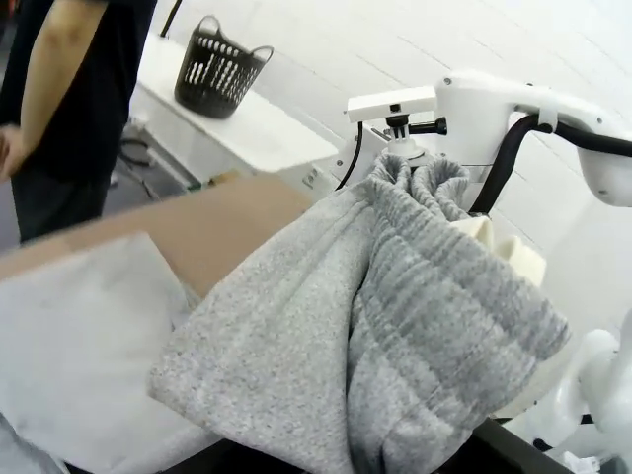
1. What's the range from the camera to pixel (168, 412) in mm? Just the number.
295
2. Pixel (185, 77) farther than pixel (530, 435) by in mm? Just the number.
295
3. Let me check the distance from pixel (185, 77) to pixel (33, 287). Use mm. Just the number.
736
4. Pixel (530, 435) to pixel (595, 381), how far in mm? Just the number.
173
5. Where along the depth axis is pixel (532, 162), counting from the camera in mm? Just the number.
1406
6. Is pixel (129, 269) nearer to the point the photo was taken from than pixel (595, 381)? True or false?
true
7. depth from camera for pixel (33, 287)
Use mm. Just the number.
295
